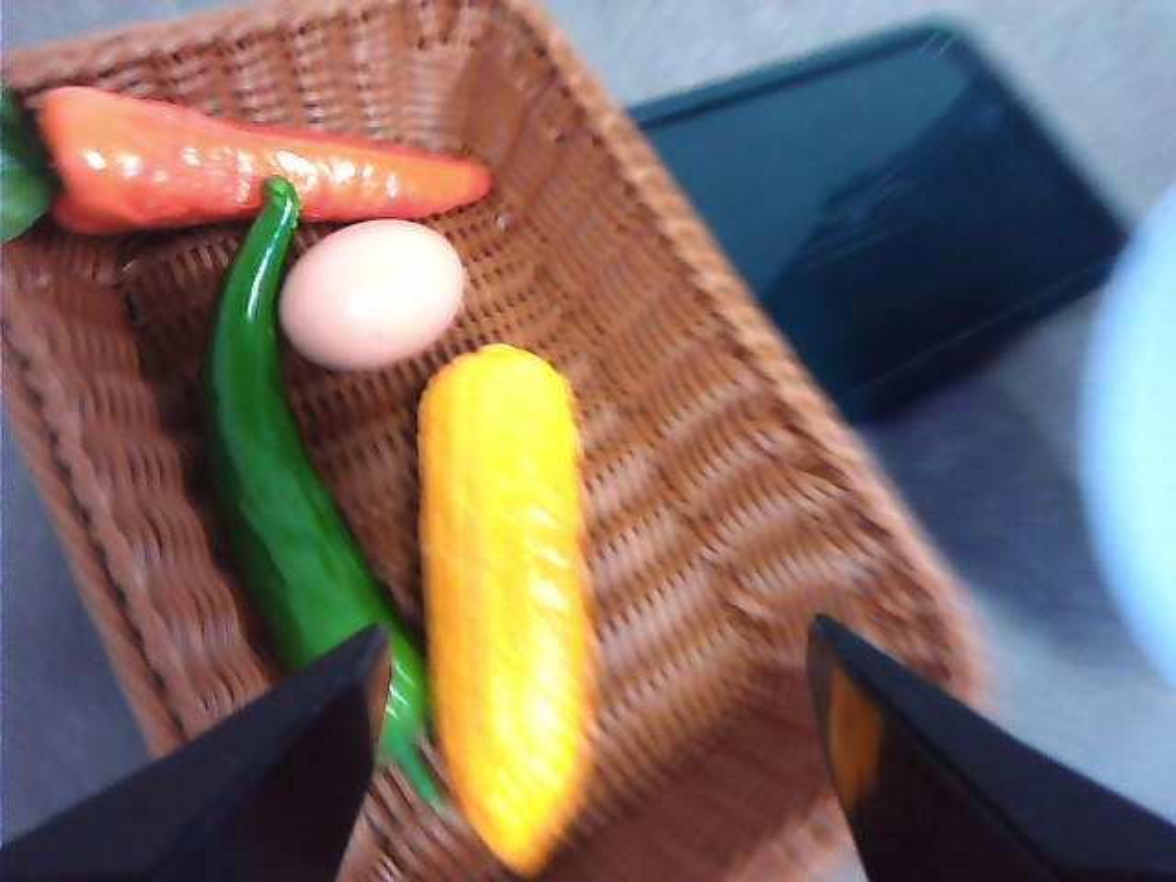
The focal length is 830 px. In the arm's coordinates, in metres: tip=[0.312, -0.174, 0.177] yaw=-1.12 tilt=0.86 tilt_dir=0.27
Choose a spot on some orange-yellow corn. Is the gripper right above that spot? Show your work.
Orange-yellow corn: at (504, 587)
Where the gripper would land: (526, 744)
Offset right in the picture ~ -0.008 m
Offset up in the picture ~ 0.038 m
Picture right, in the arm's axes = (cos(yaw), sin(yaw)) = (cos(-1.12), sin(-1.12)) = (0.436, -0.900)
Picture up, in the arm's axes = (-sin(yaw), cos(yaw)) = (0.900, 0.436)
Move = offset right * picture right + offset up * picture up = -0.008 * (0.436, -0.900) + 0.038 * (0.900, 0.436) = (0.031, 0.024) m
Target = tip + move = (0.312, -0.174) + (0.031, 0.024) = (0.343, -0.150) m
Distance to move = sqrt(0.031**2 + 0.024**2) = 0.039 m
Lined up (within 0.02 m)? 0.039 >= 0.02, so no
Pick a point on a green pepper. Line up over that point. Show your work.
Green pepper: at (267, 480)
Where the gripper would land: (526, 744)
Offset right in the picture ~ -0.074 m
Offset up in the picture ~ 0.067 m
Picture right, in the arm's axes = (cos(yaw), sin(yaw)) = (cos(-1.12), sin(-1.12)) = (0.436, -0.900)
Picture up, in the arm's axes = (-sin(yaw), cos(yaw)) = (0.900, 0.436)
Move = offset right * picture right + offset up * picture up = -0.074 * (0.436, -0.900) + 0.067 * (0.900, 0.436) = (0.028, 0.096) m
Target = tip + move = (0.312, -0.174) + (0.028, 0.096) = (0.340, -0.078) m
Distance to move = sqrt(0.028**2 + 0.096**2) = 0.100 m
Lined up to begin with (within 0.02 m)? 0.100 >= 0.02, so no
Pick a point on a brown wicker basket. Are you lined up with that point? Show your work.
Brown wicker basket: at (734, 480)
Where the gripper would land: (526, 744)
Offset right in the picture ~ 0.066 m
Offset up in the picture ~ 0.084 m
Picture right, in the arm's axes = (cos(yaw), sin(yaw)) = (cos(-1.12), sin(-1.12)) = (0.436, -0.900)
Picture up, in the arm's axes = (-sin(yaw), cos(yaw)) = (0.900, 0.436)
Move = offset right * picture right + offset up * picture up = 0.066 * (0.436, -0.900) + 0.084 * (0.900, 0.436) = (0.104, -0.023) m
Target = tip + move = (0.312, -0.174) + (0.104, -0.023) = (0.416, -0.197) m
Distance to move = sqrt(0.104**2 + (-0.023)**2) = 0.107 m
Lined up (within 0.02 m)? 0.107 >= 0.02, so no
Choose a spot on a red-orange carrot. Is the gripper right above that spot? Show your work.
Red-orange carrot: at (237, 164)
Where the gripper would land: (526, 744)
Offset right in the picture ~ -0.096 m
Offset up in the picture ~ 0.158 m
Picture right, in the arm's axes = (cos(yaw), sin(yaw)) = (cos(-1.12), sin(-1.12)) = (0.436, -0.900)
Picture up, in the arm's axes = (-sin(yaw), cos(yaw)) = (0.900, 0.436)
Move = offset right * picture right + offset up * picture up = -0.096 * (0.436, -0.900) + 0.158 * (0.900, 0.436) = (0.100, 0.155) m
Target = tip + move = (0.312, -0.174) + (0.100, 0.155) = (0.412, -0.019) m
Distance to move = sqrt(0.100**2 + 0.155**2) = 0.184 m
Lined up (within 0.02 m)? 0.184 >= 0.02, so no
